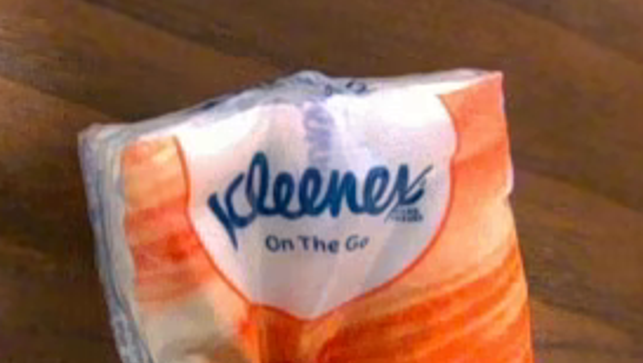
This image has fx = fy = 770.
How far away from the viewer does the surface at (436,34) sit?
Around 5.0 inches

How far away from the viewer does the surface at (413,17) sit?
Around 4.9 inches

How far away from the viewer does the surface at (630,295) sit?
Around 5.7 inches

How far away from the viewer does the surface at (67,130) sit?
Around 4.0 inches

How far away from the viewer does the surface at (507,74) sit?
Around 5.2 inches

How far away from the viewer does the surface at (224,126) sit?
Around 3.1 inches

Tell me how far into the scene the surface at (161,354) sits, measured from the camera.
Around 3.2 inches

